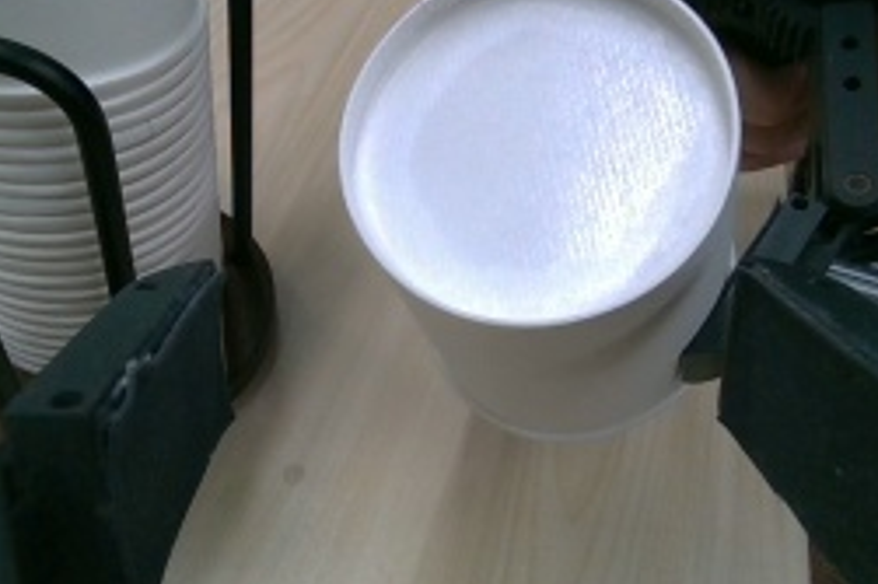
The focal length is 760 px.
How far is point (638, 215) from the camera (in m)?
0.099
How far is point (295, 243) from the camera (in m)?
0.287
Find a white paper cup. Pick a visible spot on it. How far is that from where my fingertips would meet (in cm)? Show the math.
Where the fingertips would meet: at (467, 309), depth ≈ 11.4 cm
White paper cup: at (540, 127), depth ≈ 10.8 cm
Forward = object depth - fingertip depth = 10.8 - 11.4 = -0.6 cm
Right of the fingertips ≈ 1.0 cm
Down from the fingertips ≈ -2.6 cm
Straight-line distance = √(forward² + right² + down²) = √((-0.6)² + 1.0² + (-2.6)²) = 2.8 cm
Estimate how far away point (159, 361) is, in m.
0.081
